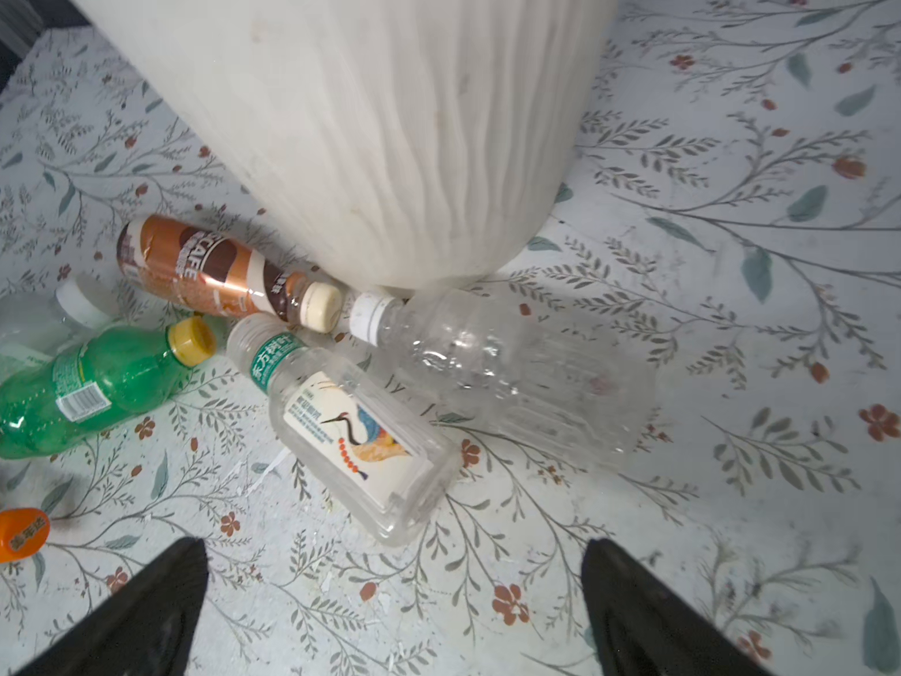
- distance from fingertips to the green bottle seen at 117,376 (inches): 9.6
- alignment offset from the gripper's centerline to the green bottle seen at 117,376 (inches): 7.0 to the left, then 1.9 down
